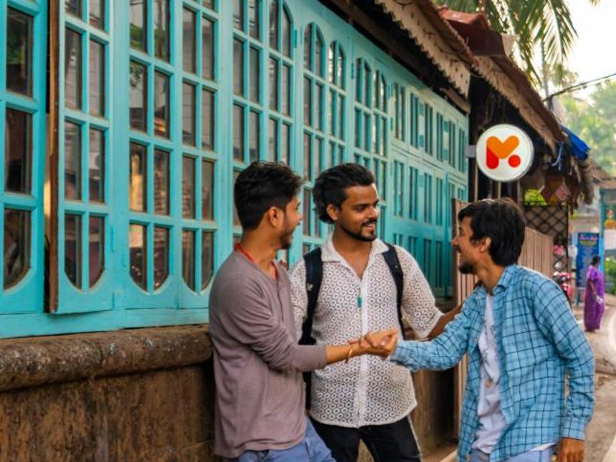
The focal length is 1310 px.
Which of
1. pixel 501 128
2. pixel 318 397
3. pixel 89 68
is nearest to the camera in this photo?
pixel 89 68

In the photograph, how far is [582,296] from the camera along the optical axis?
40.1 m

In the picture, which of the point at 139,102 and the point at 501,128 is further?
the point at 501,128

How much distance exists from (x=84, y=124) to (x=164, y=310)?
3.28 feet

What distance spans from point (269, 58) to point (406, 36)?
6.70 ft

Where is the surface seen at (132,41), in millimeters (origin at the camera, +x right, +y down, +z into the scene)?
(-638, -692, 4966)

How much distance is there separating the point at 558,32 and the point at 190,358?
1384 centimetres

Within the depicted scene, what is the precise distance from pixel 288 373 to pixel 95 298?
30.6 inches

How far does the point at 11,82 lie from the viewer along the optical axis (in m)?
4.03

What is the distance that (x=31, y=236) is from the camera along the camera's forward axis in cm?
411

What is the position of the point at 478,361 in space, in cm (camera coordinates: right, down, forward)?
(70, 53, 534)

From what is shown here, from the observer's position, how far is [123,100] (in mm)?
4816

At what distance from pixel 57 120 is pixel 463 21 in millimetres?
6407

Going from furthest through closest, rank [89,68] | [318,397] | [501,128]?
[501,128] → [318,397] → [89,68]

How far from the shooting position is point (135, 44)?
16.4 feet

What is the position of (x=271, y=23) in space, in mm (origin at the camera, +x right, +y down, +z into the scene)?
(-175, -1028, 6622)

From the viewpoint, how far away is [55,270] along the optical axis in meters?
4.17

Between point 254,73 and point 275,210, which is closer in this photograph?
point 275,210

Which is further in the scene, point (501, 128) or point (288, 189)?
point (501, 128)

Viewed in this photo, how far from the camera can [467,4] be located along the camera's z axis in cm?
1764

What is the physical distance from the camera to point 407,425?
5.59 metres

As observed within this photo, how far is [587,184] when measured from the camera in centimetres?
2093

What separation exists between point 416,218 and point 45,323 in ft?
20.4
